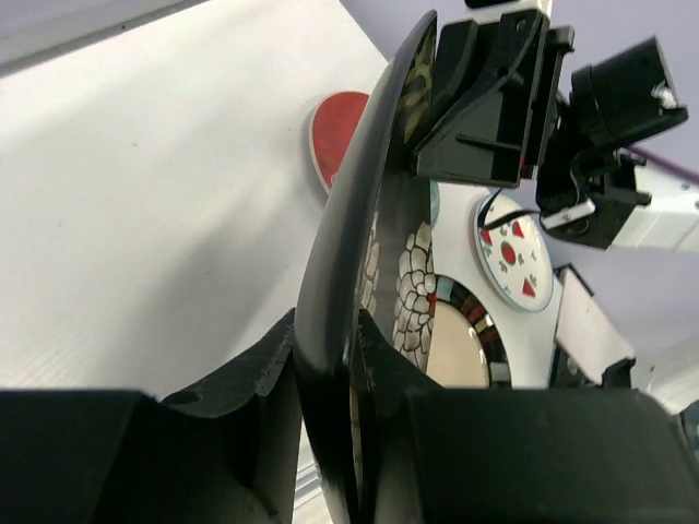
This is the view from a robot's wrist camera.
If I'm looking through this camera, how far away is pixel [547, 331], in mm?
Depth: 716 mm.
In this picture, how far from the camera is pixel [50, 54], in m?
Around 0.350 m.
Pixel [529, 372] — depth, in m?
I'd say 0.644 m.
